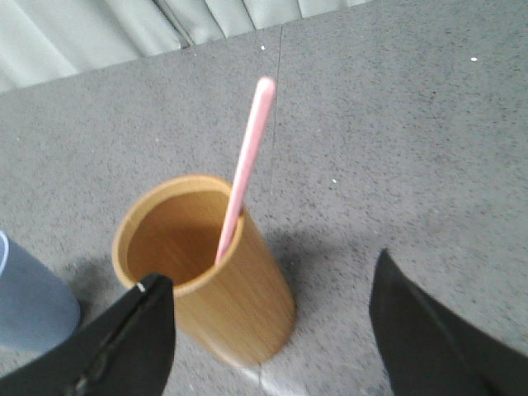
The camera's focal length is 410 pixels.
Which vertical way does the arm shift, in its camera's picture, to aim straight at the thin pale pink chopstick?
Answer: Up.
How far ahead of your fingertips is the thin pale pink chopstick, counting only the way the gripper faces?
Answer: 0.068 meters.
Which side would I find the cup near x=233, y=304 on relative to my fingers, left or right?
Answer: Left.
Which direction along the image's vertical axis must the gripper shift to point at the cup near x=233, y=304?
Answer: Down.
